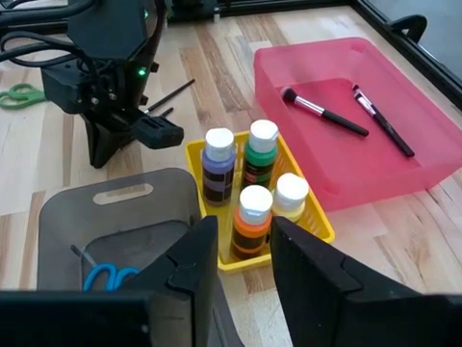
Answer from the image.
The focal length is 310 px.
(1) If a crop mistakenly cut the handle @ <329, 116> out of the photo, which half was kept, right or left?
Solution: Left
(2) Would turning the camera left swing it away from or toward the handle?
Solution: Away from
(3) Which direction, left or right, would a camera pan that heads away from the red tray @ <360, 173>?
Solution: Left
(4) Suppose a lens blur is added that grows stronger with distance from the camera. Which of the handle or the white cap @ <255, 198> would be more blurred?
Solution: The handle
